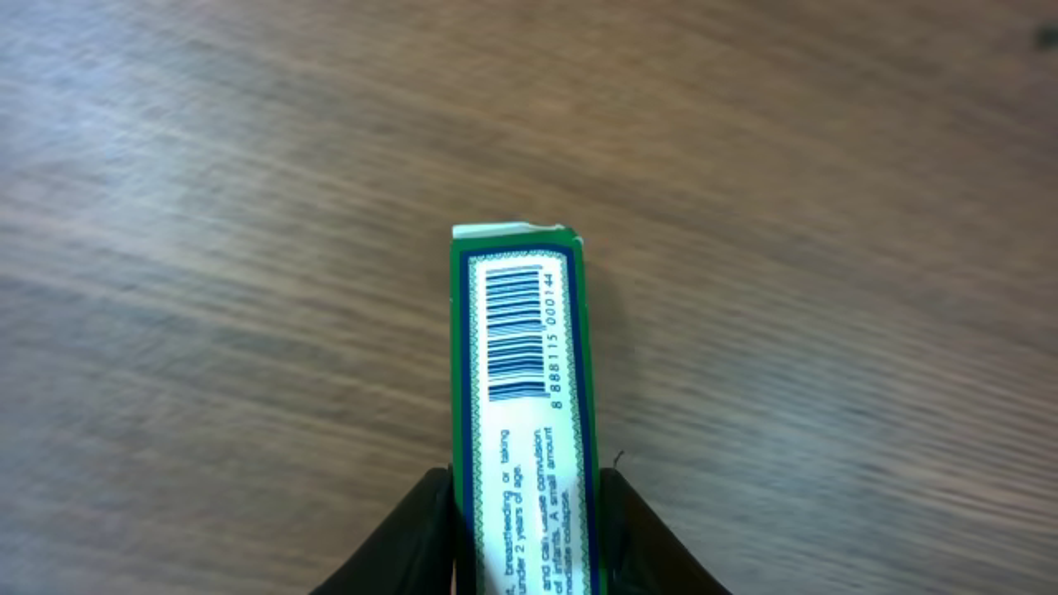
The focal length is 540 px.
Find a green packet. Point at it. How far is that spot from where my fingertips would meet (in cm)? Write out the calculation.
Where the fingertips would meet: at (522, 493), depth: about 9.5 cm
Green packet: at (523, 407), depth: about 8.5 cm
Forward = object depth - fingertip depth = 8.5 - 9.5 = -1.0 cm
Right of the fingertips: about 0.0 cm
Down from the fingertips: about -1.7 cm
Total distance = sqrt(forward^2 + right^2 + down^2) = sqrt((-1.0)^2 + 0.0^2 + (-1.7)^2) = 2.0 cm
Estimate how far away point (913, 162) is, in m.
0.147
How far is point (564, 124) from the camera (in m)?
0.132
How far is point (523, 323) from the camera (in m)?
0.088
